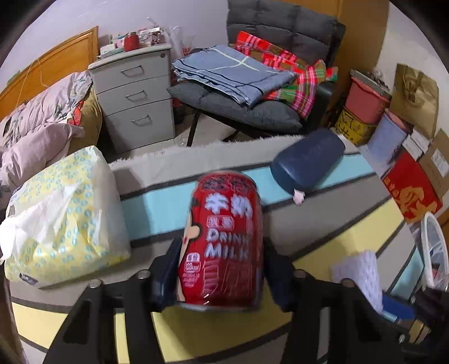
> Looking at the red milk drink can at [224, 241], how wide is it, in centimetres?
4.6 cm
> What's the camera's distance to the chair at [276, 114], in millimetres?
358 mm
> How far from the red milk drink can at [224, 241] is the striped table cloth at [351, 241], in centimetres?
14.1 cm
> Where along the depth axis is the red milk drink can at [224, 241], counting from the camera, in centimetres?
8.5 cm
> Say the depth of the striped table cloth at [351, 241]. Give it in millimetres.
135 mm
